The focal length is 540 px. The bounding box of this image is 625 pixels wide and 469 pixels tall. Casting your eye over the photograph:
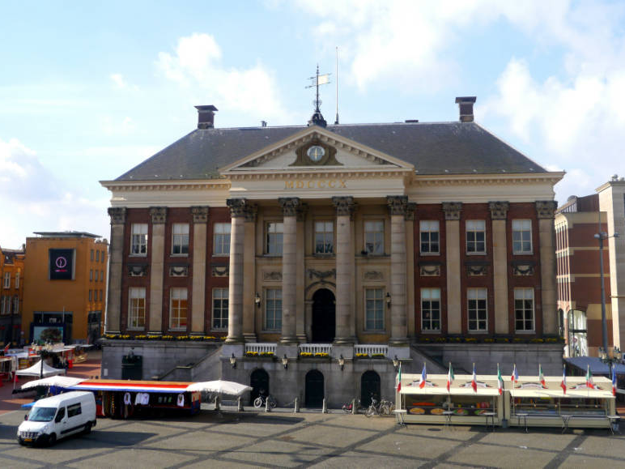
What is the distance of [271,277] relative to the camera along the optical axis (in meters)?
39.5

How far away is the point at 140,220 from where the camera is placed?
41.8 metres

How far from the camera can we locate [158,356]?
39.7 metres

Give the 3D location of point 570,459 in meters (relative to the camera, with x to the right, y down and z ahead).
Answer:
(10.70, 9.34, 22.15)

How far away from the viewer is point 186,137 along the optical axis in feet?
151

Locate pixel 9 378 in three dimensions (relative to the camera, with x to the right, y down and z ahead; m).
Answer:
(-26.05, 12.40, 48.09)

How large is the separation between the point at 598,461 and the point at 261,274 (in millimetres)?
24442

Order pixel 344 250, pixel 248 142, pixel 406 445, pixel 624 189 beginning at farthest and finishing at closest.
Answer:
pixel 624 189
pixel 248 142
pixel 344 250
pixel 406 445

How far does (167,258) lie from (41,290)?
39626 mm

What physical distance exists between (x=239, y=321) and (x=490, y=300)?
1733 cm

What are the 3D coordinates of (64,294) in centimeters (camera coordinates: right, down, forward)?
(-3191, 771, 7169)

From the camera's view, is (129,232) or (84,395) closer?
(84,395)

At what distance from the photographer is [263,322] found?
1543 inches

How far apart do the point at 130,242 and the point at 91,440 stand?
59.5ft

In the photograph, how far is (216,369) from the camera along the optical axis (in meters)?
35.7

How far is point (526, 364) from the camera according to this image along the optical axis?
3592 centimetres

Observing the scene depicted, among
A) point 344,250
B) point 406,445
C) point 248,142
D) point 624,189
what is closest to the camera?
point 406,445

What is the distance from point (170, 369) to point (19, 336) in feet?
150

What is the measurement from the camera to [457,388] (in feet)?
95.0

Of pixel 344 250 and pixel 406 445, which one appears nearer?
pixel 406 445

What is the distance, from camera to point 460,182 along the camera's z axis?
125 feet

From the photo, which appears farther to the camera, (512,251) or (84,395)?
(512,251)

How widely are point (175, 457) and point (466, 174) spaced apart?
25839mm
